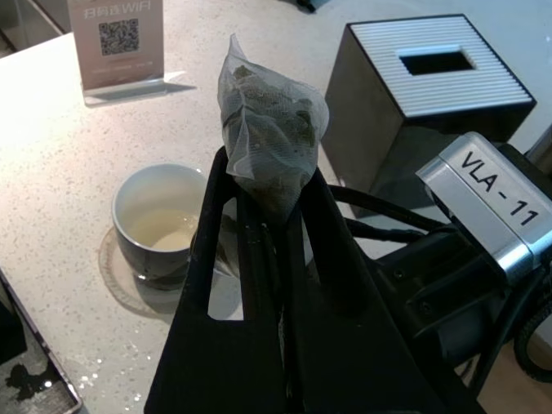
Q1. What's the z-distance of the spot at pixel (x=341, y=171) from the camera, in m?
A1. 0.583 m

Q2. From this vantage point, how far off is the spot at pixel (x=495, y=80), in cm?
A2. 49.4 cm

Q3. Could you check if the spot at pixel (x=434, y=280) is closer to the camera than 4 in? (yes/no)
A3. no

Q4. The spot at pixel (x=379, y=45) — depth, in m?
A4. 0.500 m

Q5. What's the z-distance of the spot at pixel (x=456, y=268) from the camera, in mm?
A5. 222 mm

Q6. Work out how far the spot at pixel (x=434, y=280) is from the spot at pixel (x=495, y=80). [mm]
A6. 335 mm

